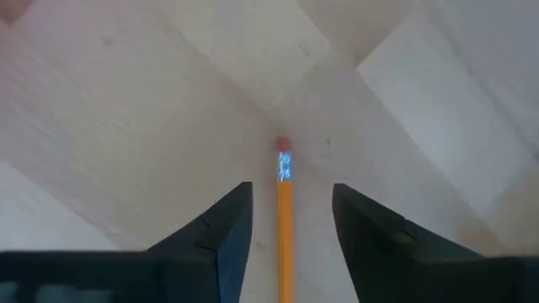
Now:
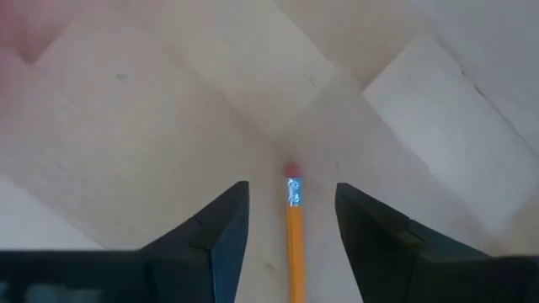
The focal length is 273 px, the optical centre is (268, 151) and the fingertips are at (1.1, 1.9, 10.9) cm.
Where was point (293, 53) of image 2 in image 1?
[287, 25]
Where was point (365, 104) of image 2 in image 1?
[358, 81]
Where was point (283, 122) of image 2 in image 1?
[275, 95]
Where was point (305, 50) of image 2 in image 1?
[299, 23]
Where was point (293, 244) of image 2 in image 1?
[283, 220]
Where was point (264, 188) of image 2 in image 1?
[255, 162]
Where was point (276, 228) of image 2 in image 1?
[266, 204]
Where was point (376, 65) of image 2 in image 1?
[370, 41]
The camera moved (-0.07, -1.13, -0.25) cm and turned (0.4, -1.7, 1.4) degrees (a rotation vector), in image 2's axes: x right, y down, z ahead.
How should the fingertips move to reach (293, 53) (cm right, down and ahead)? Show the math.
Match in image 1: (287, 25)
Lens distortion: small
Corrected for the turn = (287, 25) rotated by (-0.4, 1.7, -1.4) degrees = (292, 26)
Shift in y = 26 - 53 = -27 px
Pixels from centre = 26 - 151 = -125 px
Depth = (focal length * move down - pixels from centre * move ahead) / shift = (273 * (-1.13) - (-125) * (-0.25)) / (-27) = (-308.49 - 31.25) / (-27) = -339.74 / (-27) = 12.6 cm
Right of the camera = (x - centre x) * depth / focal length = (293 - 268) * 12.6 / 273 = 1.2 cm
Down from the camera = (y - centre y) * depth / focal length = (53 - 151) * 12.6 / 273 = -4.5 cm
Offset = (right, down, depth) - fingertips = (1.2, -4.5, 12.6) - (1.1, 1.9, 10.9) = (0.1, -6.4, 1.7) cm
Would the fingertips close on that exact spot? no
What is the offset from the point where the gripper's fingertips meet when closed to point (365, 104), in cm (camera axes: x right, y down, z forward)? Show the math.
Match in image 1: (358, 81)
Lens distortion: small
Corrected for the turn = (358, 81) rotated by (-0.4, 1.7, -1.4) degrees = (365, 80)
Shift in y = 80 - 104 = -24 px
Pixels from centre = 80 - 151 = -71 px
Depth = (focal length * move down - pixels from centre * move ahead) / shift = (273 * (-1.13) - (-71) * (-0.25)) / (-24) = (-308.49 - 17.75) / (-24) = -326.24 / (-24) = 13.6 cm
Right of the camera = (x - centre x) * depth / focal length = (365 - 268) * 13.6 / 273 = 4.8 cm
Down from the camera = (y - centre y) * depth / focal length = (104 - 151) * 13.6 / 273 = -2.3 cm
Offset = (right, down, depth) - fingertips = (4.8, -2.3, 13.6) - (1.1, 1.9, 10.9) = (3.7, -4.2, 2.7) cm
Would the fingertips close on that exact spot? no
